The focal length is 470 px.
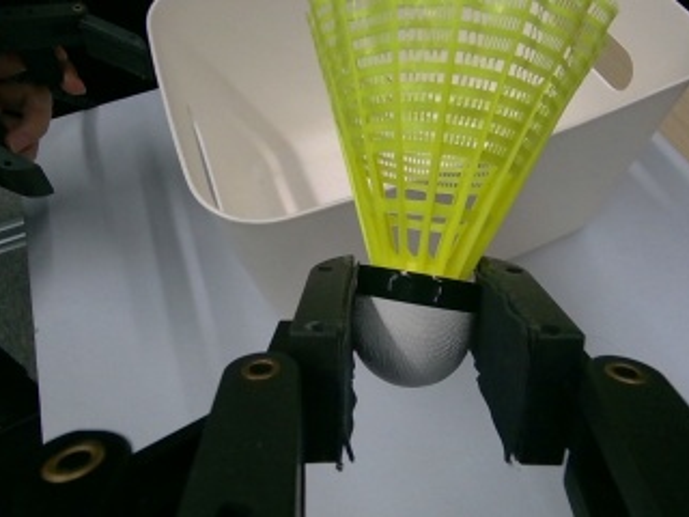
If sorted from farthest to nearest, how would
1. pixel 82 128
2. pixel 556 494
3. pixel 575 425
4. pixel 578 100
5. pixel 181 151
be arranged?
pixel 82 128 > pixel 578 100 > pixel 556 494 > pixel 181 151 > pixel 575 425

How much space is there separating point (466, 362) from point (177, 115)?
8.70 inches

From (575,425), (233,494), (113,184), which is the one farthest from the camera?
(113,184)

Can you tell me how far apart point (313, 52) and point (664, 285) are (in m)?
0.296

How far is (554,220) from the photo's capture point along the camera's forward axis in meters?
0.293

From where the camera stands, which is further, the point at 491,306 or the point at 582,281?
the point at 582,281

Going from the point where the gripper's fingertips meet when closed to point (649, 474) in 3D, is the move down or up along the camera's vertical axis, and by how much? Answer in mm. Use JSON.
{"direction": "down", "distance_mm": 16}

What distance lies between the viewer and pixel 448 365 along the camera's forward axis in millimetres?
91

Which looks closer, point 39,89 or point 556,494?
point 556,494

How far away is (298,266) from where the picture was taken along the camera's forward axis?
22.3 centimetres

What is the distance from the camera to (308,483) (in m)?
0.272

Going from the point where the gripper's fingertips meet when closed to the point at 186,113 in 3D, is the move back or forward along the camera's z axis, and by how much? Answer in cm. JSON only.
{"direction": "forward", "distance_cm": 14.7}

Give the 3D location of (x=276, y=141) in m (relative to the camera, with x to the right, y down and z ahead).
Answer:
(-0.055, -0.095, 0.383)

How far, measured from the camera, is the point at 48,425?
30.3 centimetres

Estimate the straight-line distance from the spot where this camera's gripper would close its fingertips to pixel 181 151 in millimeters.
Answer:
135

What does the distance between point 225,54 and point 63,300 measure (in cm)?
20.8

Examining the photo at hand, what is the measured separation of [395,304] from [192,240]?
30.2 cm

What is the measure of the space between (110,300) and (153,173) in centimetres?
11.4

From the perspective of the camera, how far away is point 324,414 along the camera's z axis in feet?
0.239

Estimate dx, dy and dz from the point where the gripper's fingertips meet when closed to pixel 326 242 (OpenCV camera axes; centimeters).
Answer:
(-2.2, -1.4, 9.7)

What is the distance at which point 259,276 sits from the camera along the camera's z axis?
238mm

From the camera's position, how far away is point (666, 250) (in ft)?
1.069

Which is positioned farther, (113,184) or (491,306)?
(113,184)

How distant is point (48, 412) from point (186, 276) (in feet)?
0.393

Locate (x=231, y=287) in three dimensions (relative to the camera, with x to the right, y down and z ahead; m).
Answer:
(-0.081, 0.021, 0.340)

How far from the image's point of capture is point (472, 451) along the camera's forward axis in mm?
273

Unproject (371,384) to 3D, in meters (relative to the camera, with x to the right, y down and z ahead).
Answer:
(0.017, 0.080, 0.297)
